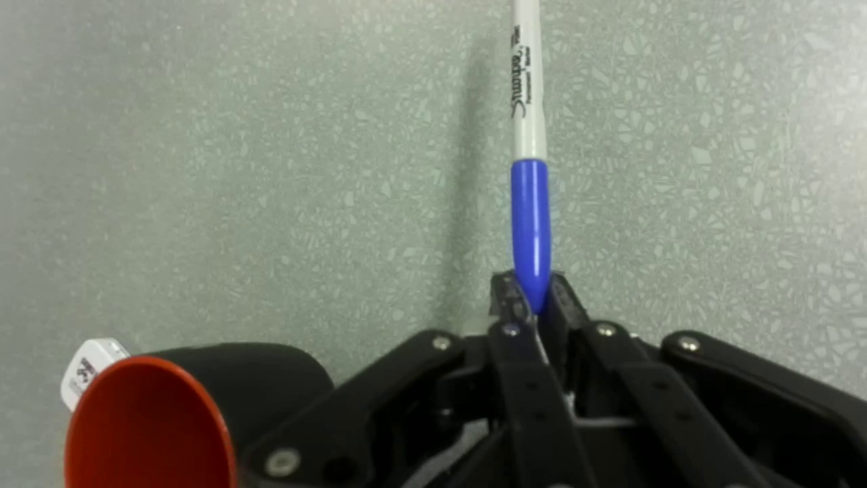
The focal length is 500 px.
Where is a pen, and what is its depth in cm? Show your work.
Pixel: (531, 217)
Endpoints: (512, 157), (546, 156)
Apparent size = √((546 − 512)² + (157 − 156)²) = 34 px
Real size ≈ 1.1 cm
Distance = focal length × real size ÷ apparent size = 500 × 1.1 ÷ 34 = 16.2 cm
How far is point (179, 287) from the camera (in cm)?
30.3
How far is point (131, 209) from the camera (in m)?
0.319
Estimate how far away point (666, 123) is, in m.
0.209
